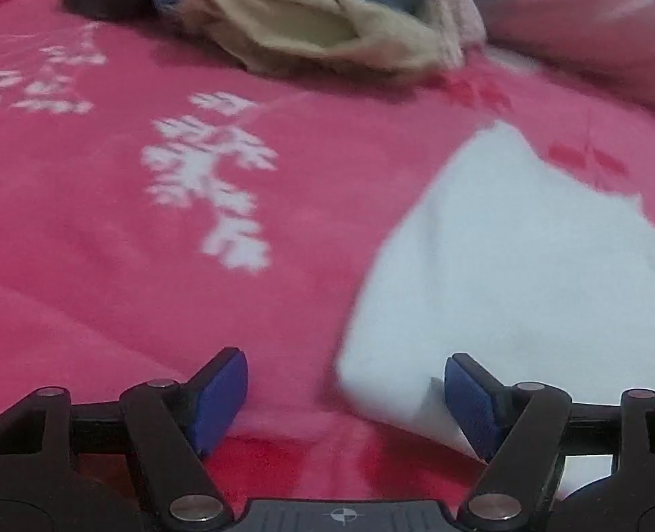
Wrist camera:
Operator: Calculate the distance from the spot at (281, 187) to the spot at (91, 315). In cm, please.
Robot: Approximately 12.6 centimeters
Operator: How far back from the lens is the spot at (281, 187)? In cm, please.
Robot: Approximately 25.7 centimeters
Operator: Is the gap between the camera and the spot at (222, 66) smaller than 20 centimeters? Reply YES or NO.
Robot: NO
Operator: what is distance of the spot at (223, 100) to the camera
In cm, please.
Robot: Approximately 32.1 centimeters
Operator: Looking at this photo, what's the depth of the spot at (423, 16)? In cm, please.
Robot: Approximately 43.3 centimeters
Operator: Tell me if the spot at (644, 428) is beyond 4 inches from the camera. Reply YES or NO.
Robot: NO
